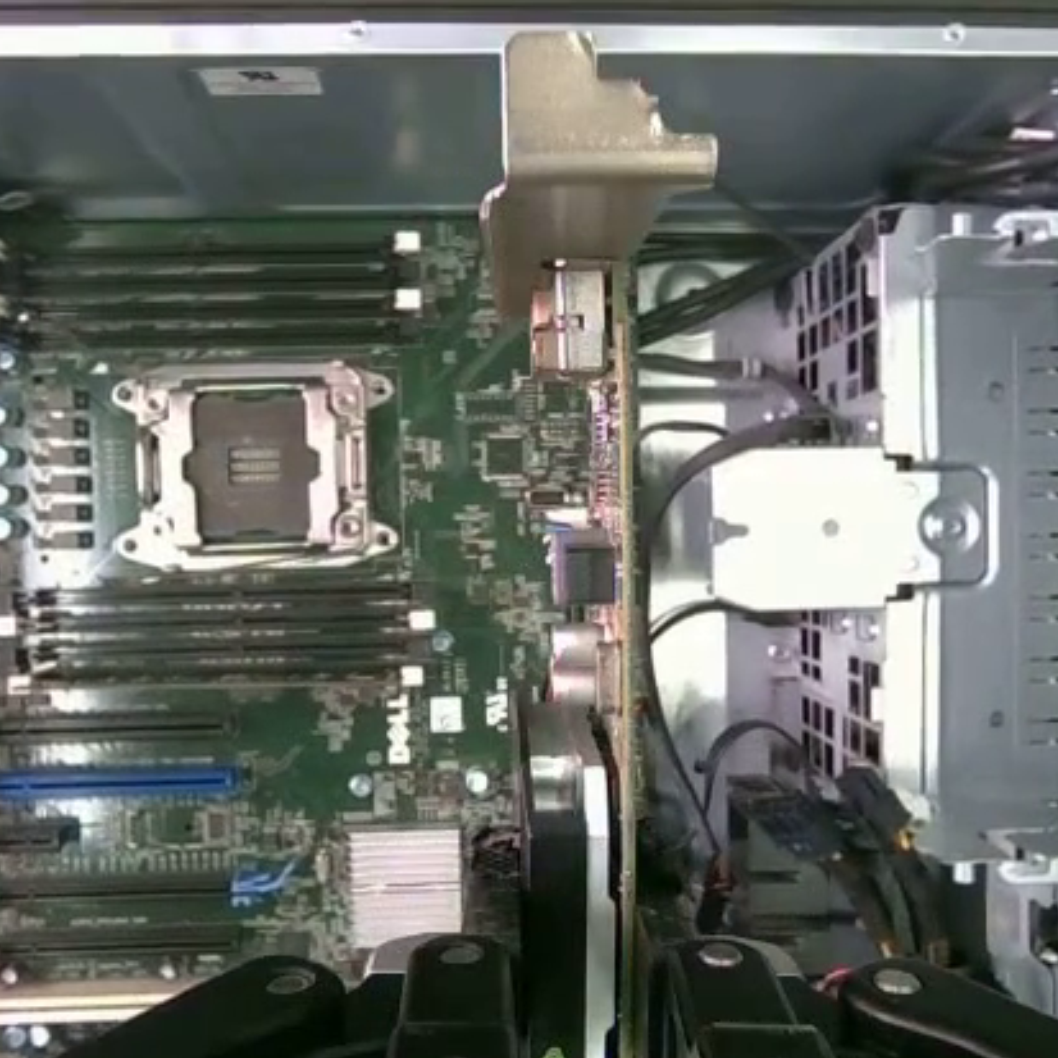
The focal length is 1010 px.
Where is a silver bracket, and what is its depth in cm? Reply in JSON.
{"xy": [590, 154], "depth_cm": 11.9}
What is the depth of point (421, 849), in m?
0.378
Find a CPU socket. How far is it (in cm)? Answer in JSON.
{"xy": [254, 459], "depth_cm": 37.1}
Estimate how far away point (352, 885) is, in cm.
37.9
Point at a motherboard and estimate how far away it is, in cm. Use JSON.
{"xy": [213, 488], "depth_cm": 37.1}
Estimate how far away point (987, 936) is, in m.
0.310
